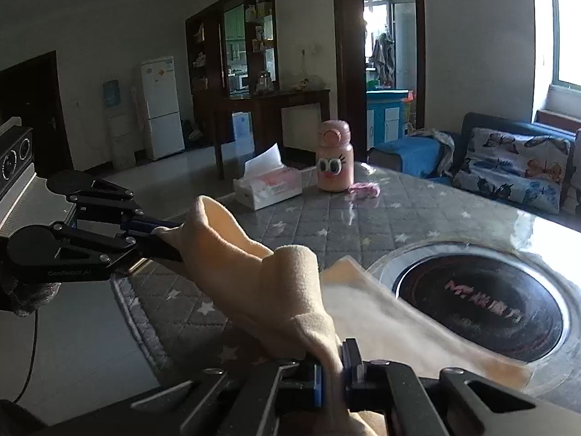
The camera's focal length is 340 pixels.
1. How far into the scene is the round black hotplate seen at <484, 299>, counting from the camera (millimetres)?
The round black hotplate seen at <484, 299> sits about 411 millimetres away.
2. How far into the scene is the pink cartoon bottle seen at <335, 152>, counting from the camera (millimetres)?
The pink cartoon bottle seen at <335, 152> sits about 688 millimetres away.
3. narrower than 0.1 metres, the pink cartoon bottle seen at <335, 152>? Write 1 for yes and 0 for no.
1
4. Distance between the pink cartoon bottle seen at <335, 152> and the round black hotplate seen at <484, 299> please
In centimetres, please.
About 44.1 centimetres.
